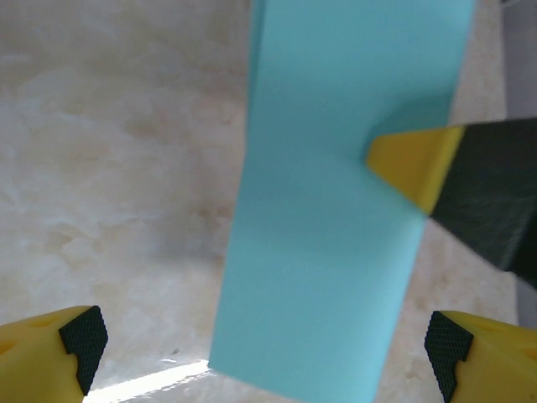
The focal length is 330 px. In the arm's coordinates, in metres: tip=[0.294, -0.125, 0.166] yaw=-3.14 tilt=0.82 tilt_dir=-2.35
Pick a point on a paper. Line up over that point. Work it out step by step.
Paper: at (325, 241)
Where the gripper would land: (123, 272)
Offset right in the picture ≈ 0.058 m
Offset up in the picture ≈ 0.023 m
Picture right, in the arm's axes = (cos(yaw), sin(yaw)) = (cos(-3.14), sin(-3.14)) = (-1.000, -0.002)
Picture up, in the arm's axes = (-sin(yaw), cos(yaw)) = (0.002, -1.000)
Move = offset right × picture right + offset up × picture up = 0.058 × (-1.000, -0.002) + 0.023 × (0.002, -1.000) = (-0.058, -0.023) m
Target = tip + move = (0.294, -0.125) + (-0.058, -0.023) = (0.236, -0.148) m
Length of the move = √((-0.058)² + (-0.023)²) = 0.062 m
Lined up to begin with (within 0.02 m)? 0.062 ≥ 0.02, so no
